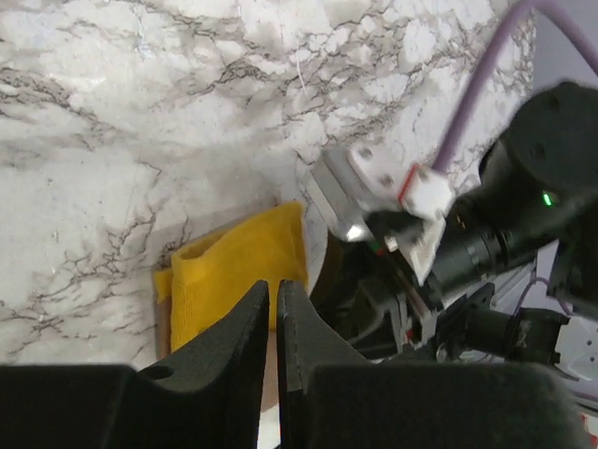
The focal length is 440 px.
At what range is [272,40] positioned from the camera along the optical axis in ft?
1.026

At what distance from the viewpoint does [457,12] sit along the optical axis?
508 millimetres

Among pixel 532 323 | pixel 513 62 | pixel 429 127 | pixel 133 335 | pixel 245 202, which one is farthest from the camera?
pixel 513 62

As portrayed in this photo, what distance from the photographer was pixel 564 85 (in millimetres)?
206

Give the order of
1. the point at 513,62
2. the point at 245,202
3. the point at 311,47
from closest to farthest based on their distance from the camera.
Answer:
the point at 245,202 < the point at 311,47 < the point at 513,62

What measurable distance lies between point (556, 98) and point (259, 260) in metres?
0.200

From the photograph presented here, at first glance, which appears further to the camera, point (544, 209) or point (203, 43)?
point (203, 43)

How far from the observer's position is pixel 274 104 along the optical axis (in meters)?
0.321

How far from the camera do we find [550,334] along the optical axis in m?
0.530

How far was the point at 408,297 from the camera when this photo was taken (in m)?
0.238

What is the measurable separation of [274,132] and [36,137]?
16.0 cm

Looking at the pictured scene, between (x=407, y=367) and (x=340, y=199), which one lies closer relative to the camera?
(x=407, y=367)

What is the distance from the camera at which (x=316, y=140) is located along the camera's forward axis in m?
0.359

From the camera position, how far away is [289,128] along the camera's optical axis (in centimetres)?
33.6

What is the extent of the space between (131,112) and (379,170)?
0.142 metres

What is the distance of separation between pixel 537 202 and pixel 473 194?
6.3 centimetres

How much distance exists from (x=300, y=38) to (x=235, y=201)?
134 millimetres

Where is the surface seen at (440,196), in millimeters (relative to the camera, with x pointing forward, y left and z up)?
(200, -64, 13)

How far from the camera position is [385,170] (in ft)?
0.678

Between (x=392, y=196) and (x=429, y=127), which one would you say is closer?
(x=392, y=196)

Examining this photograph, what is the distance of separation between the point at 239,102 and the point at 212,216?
0.261 feet

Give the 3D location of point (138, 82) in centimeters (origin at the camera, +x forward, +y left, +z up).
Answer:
(24.5, 9.0, 8.0)

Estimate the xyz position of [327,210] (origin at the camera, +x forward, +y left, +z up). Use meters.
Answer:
(0.213, -0.014, 0.007)
